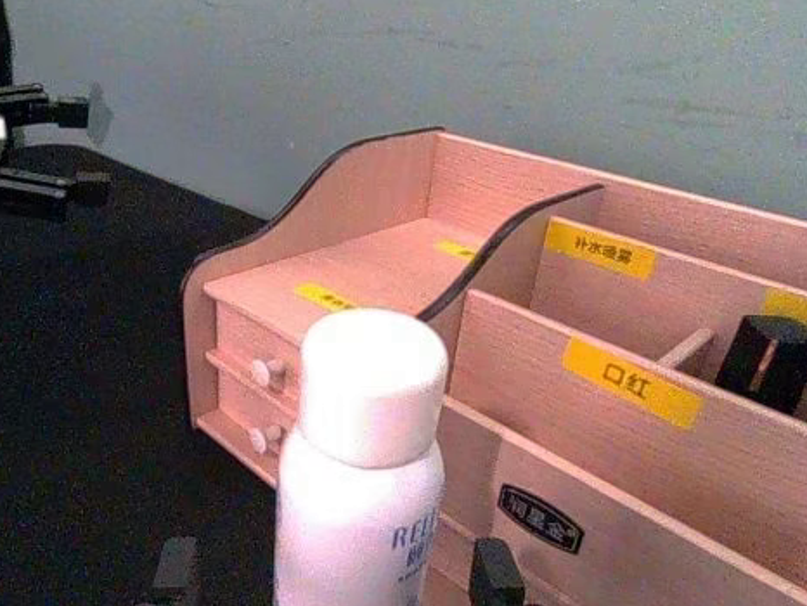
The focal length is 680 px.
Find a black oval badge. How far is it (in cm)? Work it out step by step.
Pixel: (522, 506)
Edges: (501, 495), (581, 543)
Size in the image = √((581 − 501)² + (543 − 495)²) = 93 px
Physical size ≈ 2.9 cm
Distance = focal length × physical size / size in the image = 680 × 2.9 / 93 = 21.2 cm
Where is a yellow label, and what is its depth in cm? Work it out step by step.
Pixel: (617, 376)
Edges: (566, 350), (696, 415)
Size in the image = √((696 − 566)² + (415 − 350)²) = 145 px
Physical size ≈ 4.9 cm
Distance = focal length × physical size / size in the image = 680 × 4.9 / 145 = 23.0 cm
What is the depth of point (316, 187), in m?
0.36
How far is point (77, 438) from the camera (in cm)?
35.8
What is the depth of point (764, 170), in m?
0.36
